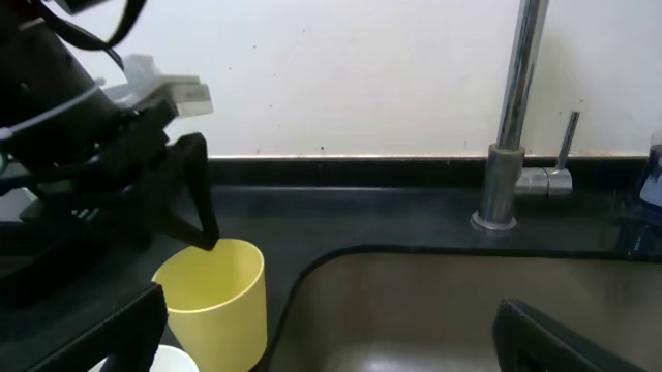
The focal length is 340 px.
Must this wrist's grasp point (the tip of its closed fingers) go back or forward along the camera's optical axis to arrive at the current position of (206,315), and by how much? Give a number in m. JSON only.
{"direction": "forward", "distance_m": 0.103}

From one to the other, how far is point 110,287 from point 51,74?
245mm

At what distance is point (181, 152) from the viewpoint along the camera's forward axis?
0.212 metres

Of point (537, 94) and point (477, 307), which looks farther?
point (537, 94)

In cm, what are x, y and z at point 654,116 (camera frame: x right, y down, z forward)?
(40.8, -9.2, 42.3)

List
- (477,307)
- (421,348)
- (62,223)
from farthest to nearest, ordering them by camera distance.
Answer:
1. (477,307)
2. (421,348)
3. (62,223)

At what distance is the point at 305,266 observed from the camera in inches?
13.64

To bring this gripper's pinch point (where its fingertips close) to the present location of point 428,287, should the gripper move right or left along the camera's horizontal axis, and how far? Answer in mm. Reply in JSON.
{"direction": "right", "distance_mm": 92}

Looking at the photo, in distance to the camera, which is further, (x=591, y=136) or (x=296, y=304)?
(x=591, y=136)

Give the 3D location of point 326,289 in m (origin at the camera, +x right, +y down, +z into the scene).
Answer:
(-0.003, 0.095, 0.321)

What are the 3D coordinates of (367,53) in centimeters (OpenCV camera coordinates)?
(4.9, -17.5, 43.3)

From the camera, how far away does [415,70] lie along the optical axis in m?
0.435

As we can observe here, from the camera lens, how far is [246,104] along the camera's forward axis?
0.485m

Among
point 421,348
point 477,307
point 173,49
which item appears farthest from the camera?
point 173,49

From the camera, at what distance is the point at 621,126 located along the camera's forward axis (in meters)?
0.433

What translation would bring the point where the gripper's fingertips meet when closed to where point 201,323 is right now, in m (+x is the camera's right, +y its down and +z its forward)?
(-0.077, 0.047, 0.105)

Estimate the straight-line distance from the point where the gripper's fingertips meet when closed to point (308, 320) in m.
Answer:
0.212

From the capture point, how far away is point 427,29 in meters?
0.412

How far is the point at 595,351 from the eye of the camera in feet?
0.219

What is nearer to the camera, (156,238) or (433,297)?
(433,297)

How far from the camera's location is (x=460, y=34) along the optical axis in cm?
41.0

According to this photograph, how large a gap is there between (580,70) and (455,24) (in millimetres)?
165

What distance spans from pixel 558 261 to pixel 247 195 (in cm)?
38.6

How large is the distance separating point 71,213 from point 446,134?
423mm

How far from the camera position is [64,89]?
17.5 centimetres

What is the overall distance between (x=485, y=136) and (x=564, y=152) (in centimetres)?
11.2

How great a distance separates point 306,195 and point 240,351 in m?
0.274
